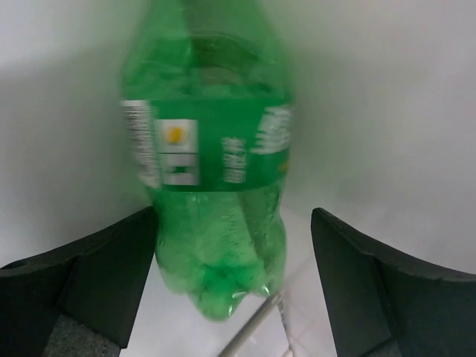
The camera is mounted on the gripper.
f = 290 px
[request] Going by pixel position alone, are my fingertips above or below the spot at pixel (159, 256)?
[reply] Above.
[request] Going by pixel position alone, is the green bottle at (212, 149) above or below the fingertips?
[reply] Above.
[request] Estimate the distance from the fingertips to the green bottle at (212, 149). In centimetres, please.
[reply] 5.4 centimetres.
